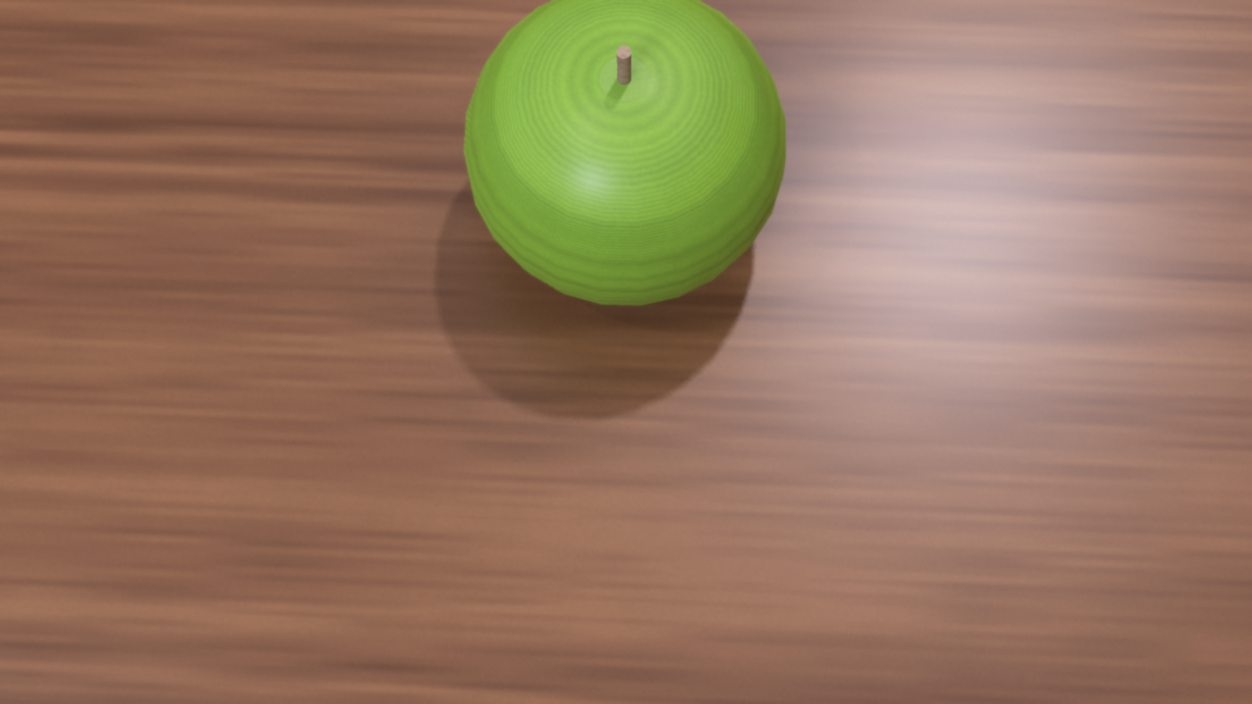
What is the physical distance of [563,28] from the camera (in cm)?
38.5

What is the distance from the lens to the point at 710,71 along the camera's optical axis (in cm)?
38.2

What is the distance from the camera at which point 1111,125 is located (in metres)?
0.43

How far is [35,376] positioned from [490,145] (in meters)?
0.10

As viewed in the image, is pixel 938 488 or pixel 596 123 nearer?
pixel 596 123

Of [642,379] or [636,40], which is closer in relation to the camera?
[636,40]

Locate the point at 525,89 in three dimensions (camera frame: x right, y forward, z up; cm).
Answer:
(-1.8, 38.2, 4.7)

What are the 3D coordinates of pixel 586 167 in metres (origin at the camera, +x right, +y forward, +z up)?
(-0.007, 0.377, 0.032)

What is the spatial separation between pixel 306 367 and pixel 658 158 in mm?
89

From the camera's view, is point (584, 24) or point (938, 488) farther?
point (938, 488)

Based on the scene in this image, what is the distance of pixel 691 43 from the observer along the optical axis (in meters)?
0.38

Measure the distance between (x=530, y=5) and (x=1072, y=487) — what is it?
148 millimetres

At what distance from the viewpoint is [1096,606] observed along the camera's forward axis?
1.323 feet

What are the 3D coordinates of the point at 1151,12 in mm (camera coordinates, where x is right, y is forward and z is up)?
(108, 444, 70)

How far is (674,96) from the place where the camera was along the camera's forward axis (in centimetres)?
37.8

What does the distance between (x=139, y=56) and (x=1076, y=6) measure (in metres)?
0.19

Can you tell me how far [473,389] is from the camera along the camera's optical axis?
0.42 metres

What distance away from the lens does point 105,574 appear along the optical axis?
16.00 inches

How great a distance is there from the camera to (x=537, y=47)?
38.5 cm

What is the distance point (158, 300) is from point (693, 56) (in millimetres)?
120

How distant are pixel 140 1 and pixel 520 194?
0.11 meters
